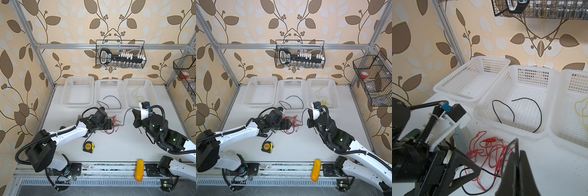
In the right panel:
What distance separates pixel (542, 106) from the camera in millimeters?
456 mm

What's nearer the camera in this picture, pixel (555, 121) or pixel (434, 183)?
Pixel (434, 183)

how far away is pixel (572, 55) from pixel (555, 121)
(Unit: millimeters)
321 mm

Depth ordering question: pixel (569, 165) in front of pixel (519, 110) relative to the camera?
Yes

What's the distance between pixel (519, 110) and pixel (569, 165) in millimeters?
256 mm

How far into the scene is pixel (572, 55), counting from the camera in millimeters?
430 mm

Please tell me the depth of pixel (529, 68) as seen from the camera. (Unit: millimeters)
525 mm

